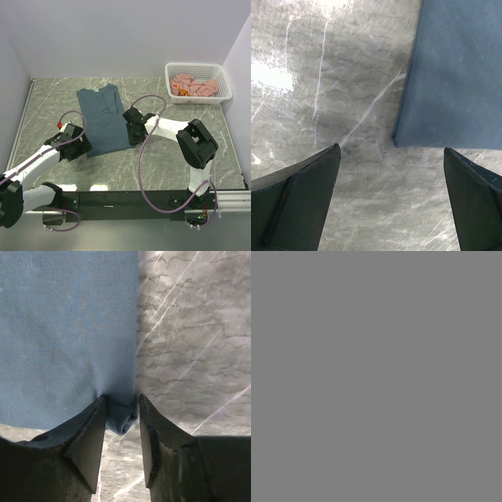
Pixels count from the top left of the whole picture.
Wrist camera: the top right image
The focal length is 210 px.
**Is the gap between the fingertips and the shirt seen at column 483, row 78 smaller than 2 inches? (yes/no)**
no

